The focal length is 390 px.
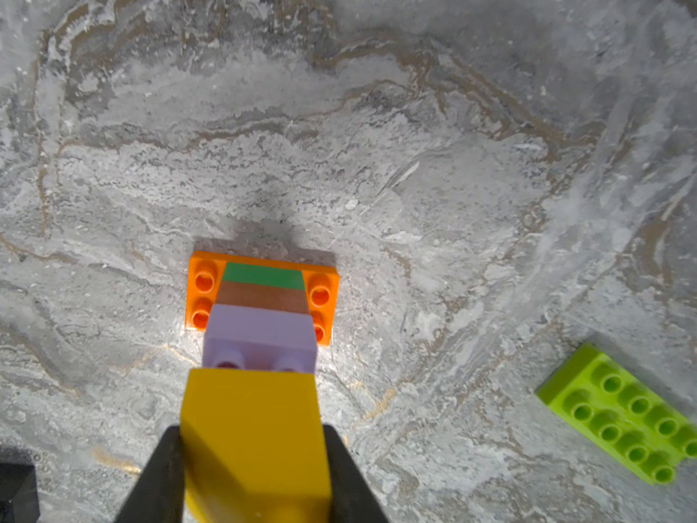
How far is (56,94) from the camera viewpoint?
0.423 feet

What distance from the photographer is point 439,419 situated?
0.206m

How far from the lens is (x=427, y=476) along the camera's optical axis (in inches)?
8.44

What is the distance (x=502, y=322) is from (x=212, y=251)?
0.133 meters

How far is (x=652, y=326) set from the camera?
21.0 centimetres

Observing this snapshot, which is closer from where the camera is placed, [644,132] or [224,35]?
[224,35]

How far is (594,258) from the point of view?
19.6cm

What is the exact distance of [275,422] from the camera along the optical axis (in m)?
0.087

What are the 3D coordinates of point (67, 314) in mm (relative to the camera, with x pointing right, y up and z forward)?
(-129, -24, 155)

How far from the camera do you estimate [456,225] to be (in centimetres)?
17.9

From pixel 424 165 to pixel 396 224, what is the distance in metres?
0.025

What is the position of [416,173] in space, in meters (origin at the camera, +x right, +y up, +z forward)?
(0.026, 0.035, 0.169)

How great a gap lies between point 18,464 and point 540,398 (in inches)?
10.11

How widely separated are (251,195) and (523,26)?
121 millimetres

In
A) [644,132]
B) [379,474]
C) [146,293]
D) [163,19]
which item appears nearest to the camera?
[163,19]

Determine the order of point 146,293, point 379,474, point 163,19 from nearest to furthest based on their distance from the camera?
point 163,19 < point 146,293 < point 379,474

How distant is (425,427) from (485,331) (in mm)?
52

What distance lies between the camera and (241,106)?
0.481 feet

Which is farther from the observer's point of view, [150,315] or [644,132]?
[644,132]

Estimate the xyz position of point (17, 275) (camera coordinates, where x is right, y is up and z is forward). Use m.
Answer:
(-0.148, -0.007, 0.145)

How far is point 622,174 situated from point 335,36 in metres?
0.129

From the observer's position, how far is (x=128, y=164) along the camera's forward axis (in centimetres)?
14.2
